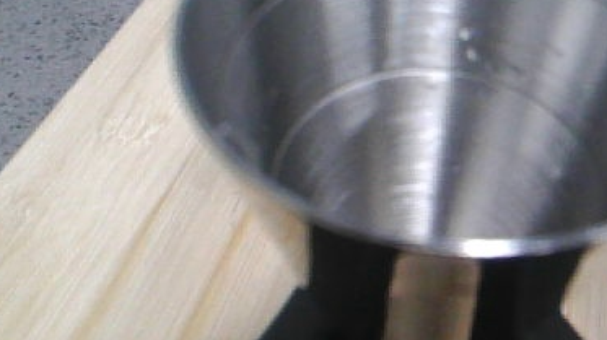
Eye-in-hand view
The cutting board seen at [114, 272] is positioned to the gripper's left.
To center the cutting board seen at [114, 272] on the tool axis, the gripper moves 7.5cm left and 4.3cm down.
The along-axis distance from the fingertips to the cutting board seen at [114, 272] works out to 7.7cm.
